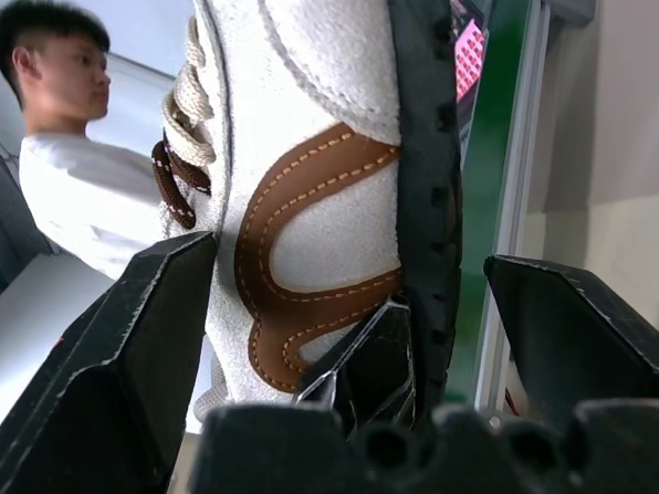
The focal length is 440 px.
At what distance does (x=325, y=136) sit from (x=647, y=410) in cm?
6.2

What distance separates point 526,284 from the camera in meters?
0.085

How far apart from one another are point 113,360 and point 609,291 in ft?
0.253

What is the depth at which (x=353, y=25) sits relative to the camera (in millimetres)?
73

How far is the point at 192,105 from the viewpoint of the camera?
0.295ft

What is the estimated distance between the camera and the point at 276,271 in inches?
3.64

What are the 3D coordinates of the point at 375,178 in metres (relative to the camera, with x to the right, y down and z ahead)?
(0.009, -0.013, 0.081)

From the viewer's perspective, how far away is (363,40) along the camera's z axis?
7.3cm

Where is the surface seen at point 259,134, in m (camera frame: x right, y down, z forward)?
(-0.014, -0.023, 0.087)

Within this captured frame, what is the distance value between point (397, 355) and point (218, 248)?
0.045m

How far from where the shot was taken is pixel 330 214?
84 mm

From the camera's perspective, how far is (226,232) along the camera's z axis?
0.312 feet

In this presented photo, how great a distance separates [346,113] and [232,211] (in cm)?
3.3

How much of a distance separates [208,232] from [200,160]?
15 mm

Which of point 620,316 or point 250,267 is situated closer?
point 620,316

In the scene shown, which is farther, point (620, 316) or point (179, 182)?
point (179, 182)

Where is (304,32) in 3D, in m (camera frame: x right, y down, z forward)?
(-0.004, -0.037, 0.075)

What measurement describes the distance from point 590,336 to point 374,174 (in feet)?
0.146

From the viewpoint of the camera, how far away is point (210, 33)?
8.5 cm

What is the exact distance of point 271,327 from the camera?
3.84 inches

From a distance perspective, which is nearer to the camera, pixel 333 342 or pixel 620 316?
pixel 620 316
